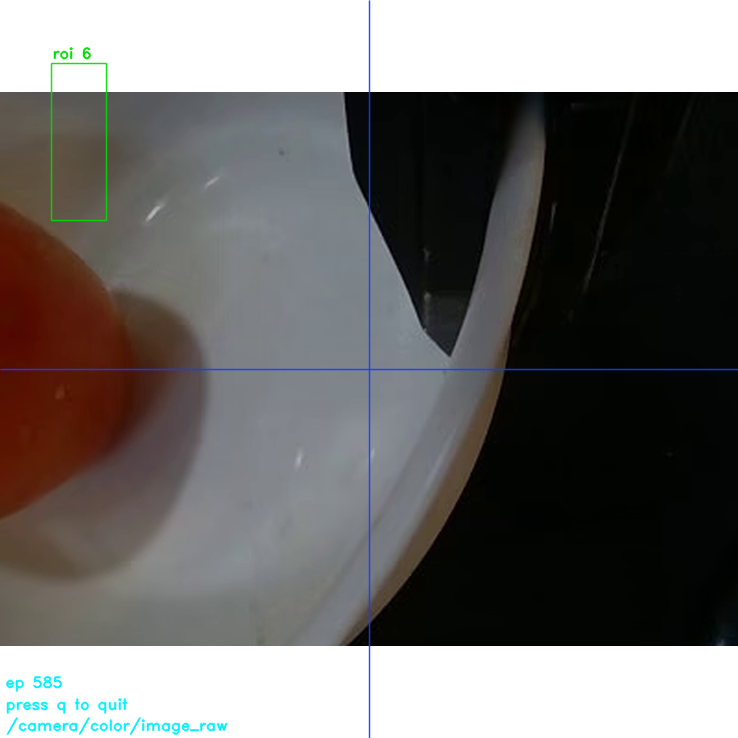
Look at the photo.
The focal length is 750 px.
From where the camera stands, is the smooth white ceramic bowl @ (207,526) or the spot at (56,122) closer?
smooth white ceramic bowl @ (207,526)
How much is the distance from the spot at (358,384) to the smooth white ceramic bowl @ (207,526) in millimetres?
41
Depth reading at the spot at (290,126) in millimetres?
159
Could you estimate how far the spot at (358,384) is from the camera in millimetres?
131
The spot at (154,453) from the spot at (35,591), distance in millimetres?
35
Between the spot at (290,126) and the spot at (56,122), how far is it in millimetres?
56
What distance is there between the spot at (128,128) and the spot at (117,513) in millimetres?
85
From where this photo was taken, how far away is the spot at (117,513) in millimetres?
150
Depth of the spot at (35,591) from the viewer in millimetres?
149
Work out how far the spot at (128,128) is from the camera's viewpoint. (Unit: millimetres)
172
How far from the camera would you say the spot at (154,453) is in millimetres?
153
